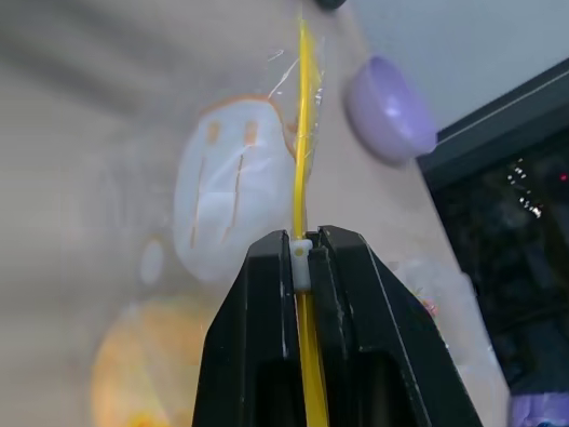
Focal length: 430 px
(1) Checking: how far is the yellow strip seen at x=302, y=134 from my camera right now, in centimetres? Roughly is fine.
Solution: 10 cm
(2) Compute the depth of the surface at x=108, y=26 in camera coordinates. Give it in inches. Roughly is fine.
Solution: 11 in
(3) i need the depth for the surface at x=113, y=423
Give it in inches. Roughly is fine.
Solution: 7 in
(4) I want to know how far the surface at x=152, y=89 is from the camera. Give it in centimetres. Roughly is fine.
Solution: 28 cm
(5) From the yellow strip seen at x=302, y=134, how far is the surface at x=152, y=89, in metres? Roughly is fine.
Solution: 0.21 m
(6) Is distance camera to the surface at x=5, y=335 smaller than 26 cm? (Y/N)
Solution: Y
